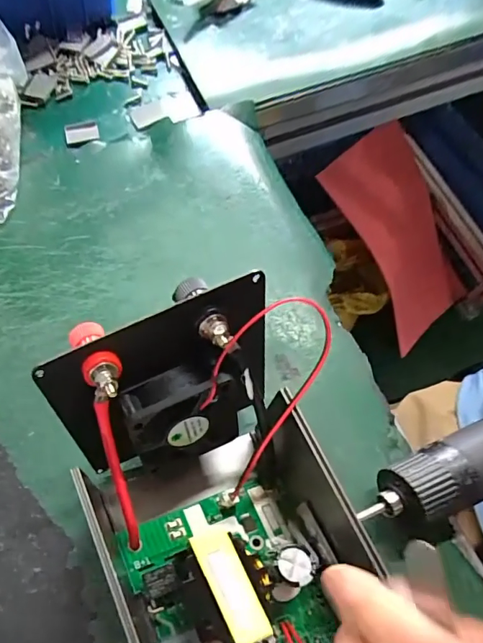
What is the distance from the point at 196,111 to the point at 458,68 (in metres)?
0.23

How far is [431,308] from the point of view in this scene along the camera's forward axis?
5.209 ft

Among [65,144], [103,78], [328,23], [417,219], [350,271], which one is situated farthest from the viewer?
[417,219]

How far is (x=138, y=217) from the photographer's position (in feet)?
1.04

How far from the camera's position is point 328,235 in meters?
1.14

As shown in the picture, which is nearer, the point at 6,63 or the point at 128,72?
the point at 6,63

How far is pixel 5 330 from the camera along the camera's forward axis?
0.26 meters

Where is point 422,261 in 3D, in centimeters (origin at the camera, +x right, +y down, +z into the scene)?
(49.4, -14.0, 149.1)

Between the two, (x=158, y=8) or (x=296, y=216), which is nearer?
(x=296, y=216)

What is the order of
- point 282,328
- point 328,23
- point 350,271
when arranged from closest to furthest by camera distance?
point 282,328 < point 328,23 < point 350,271

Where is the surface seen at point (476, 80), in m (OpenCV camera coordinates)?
(0.189, -0.191, 0.489)

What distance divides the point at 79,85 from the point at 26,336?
0.21 m

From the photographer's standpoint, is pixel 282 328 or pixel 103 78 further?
pixel 103 78

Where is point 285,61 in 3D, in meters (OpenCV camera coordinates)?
(0.026, -0.190, 0.415)

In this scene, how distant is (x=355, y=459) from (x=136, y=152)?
256 mm

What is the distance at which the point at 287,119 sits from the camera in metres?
0.41

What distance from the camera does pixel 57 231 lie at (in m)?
0.30

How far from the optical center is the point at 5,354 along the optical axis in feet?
0.82

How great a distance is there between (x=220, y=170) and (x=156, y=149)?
0.05 meters

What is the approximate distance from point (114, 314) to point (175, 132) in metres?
0.15

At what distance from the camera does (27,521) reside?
0.670ft

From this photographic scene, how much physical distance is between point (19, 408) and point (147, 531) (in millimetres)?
104

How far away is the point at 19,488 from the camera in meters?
0.21
